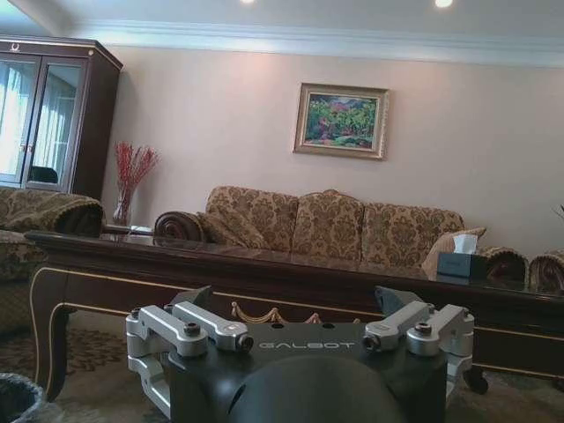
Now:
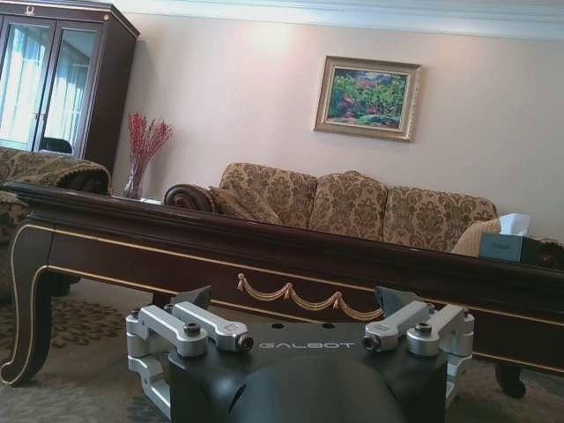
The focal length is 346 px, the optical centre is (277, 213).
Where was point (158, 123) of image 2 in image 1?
[144, 151]
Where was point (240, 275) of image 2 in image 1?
[233, 303]
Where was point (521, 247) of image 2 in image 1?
[469, 264]
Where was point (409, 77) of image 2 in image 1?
[378, 101]
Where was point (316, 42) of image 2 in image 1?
[292, 70]
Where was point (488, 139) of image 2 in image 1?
[453, 155]
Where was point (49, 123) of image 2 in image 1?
[37, 155]
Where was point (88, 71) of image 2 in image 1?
[74, 105]
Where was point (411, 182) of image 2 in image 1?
[384, 198]
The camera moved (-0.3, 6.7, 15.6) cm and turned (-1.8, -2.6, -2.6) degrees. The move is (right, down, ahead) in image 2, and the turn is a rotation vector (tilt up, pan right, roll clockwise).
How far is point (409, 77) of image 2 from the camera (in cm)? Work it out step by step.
In image 1: (378, 101)
Lens distortion: small
Without the rotation = (378, 101) rotated by (1.8, 2.6, 2.6) degrees = (402, 92)
Parallax in y = 92 - 77 = 15 px
Pixels from centre = 92 - 213 = -121 px
Depth = (focal length * move down - pixels from centre * move ahead) / parallax = (346 * 6.7 - (-121) * 15.6) / 15 = (2318.2 - (-1887.6)) / 15 = 4205.8 / 15 = 280.4 cm
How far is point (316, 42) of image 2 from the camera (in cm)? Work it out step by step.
In image 1: (292, 70)
Lens distortion: small
Without the rotation = (292, 70) rotated by (1.8, 2.6, 2.6) degrees = (315, 58)
Parallax in y = 58 - 42 = 16 px
Pixels from centre = 58 - 213 = -155 px
Depth = (focal length * move down - pixels from centre * move ahead) / parallax = (346 * 6.7 - (-155) * 15.6) / 16 = (2318.2 - (-2418)) / 16 = 4736.2 / 16 = 296.0 cm
